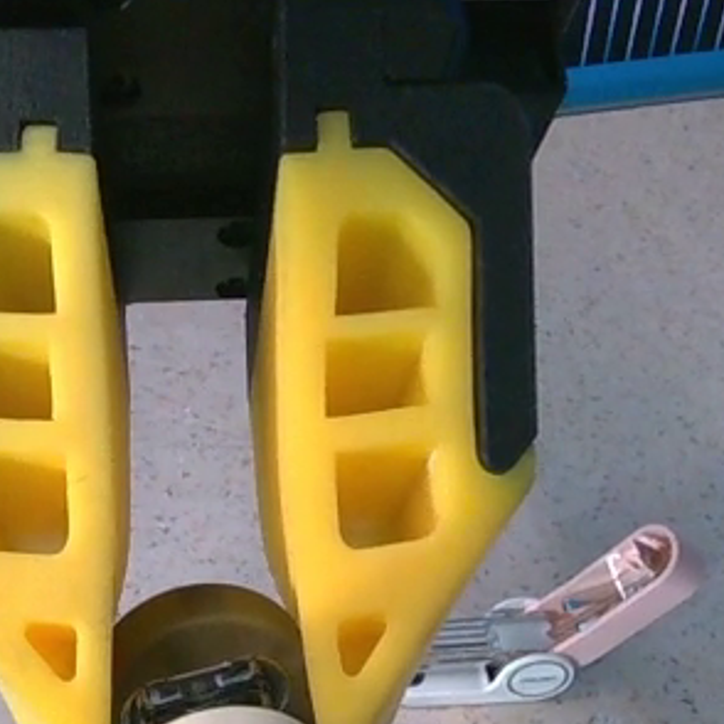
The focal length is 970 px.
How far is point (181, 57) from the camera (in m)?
0.112
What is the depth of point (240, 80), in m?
0.115
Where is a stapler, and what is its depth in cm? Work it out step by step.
Location: (567, 619)
Edge pixels: (530, 598), (570, 682)
Size in the image = √((570 − 530)² + (682 − 598)²) = 93 px
Real size ≈ 3.1 cm
Depth = focal length × real size / size in the image = 970 × 3.1 / 93 = 32.3 cm
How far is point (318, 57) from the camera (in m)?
0.099
